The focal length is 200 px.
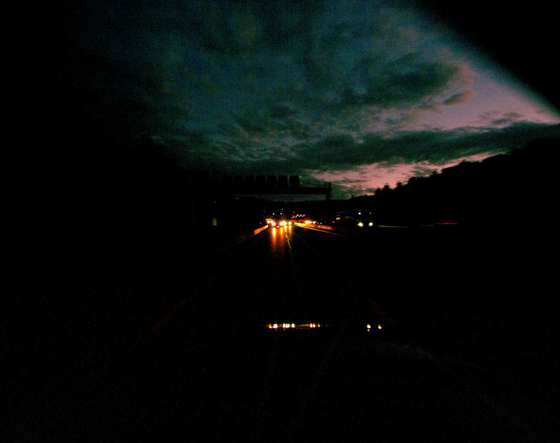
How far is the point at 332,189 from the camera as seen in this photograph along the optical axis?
30.7 m

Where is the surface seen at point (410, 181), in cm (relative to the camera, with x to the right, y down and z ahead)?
(4018, -1292, 6097)

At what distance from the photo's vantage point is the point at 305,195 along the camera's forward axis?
31.0 meters

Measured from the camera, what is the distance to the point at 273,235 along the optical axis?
69.5 feet

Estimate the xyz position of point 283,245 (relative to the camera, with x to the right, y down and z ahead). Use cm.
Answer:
(15, 143, 1308)

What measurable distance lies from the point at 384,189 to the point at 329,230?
58.4 meters

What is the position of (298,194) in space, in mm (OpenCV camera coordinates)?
(2696, -4665, 31315)

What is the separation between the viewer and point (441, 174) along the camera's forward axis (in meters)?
49.1

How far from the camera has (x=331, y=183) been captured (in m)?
30.8

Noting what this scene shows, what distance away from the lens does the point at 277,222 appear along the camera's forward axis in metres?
48.3

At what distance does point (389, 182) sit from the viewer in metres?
68.9

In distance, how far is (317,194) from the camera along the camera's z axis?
3118cm

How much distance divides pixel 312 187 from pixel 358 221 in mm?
14586

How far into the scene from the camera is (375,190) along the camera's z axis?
3006 inches
